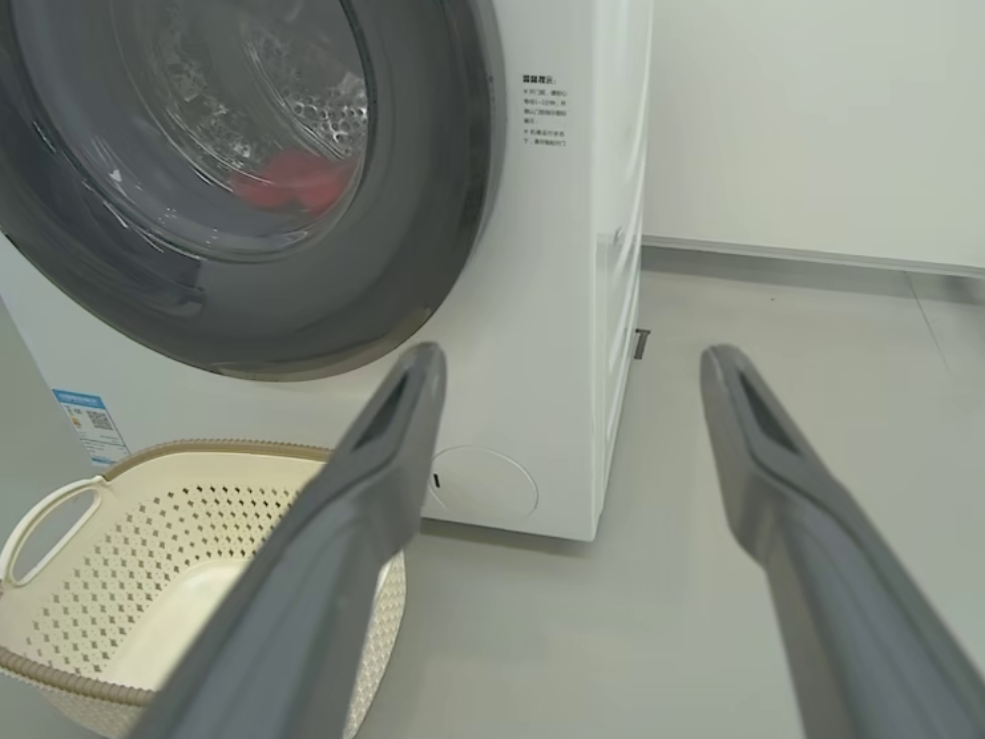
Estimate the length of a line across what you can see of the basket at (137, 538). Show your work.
Physical span ≈ 22.6 cm
Opposite edges: (32, 684), (208, 442)
Span in the image = sqrt((208 - 32)^2 + (684 - 442)^2) = 299 px
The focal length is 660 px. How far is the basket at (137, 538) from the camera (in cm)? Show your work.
Distance = focal length * physical span / span in the image = 660 * 22.6 / 299 = 49.9 cm
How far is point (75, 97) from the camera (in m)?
0.511
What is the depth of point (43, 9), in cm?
47.2
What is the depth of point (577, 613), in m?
0.604
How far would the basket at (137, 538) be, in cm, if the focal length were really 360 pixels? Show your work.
Distance = focal length * physical span / span in the image = 360 * 22.6 / 299 = 27.2 cm
